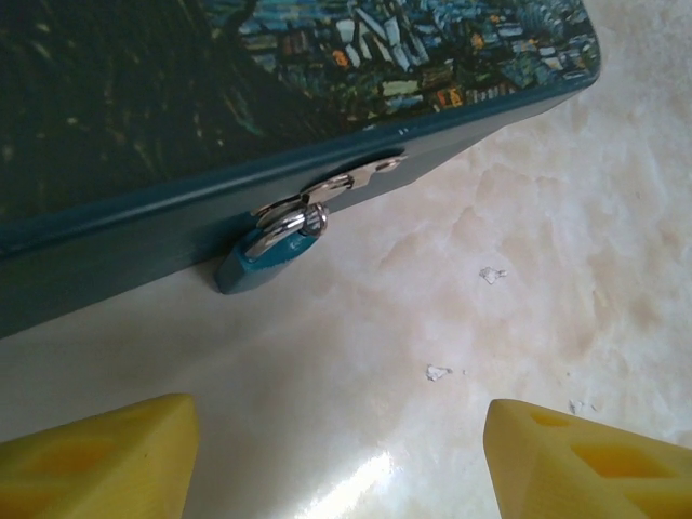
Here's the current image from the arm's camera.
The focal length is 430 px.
**Question:** If each half of the frame held a separate inventory, which half's inventory, right or left, would be missing the tin located at (130,234)?
**Answer:** Right.

**Question:** Is the tin located at (130,234) closer to the left or right edge of the photo?
**Answer:** Left.

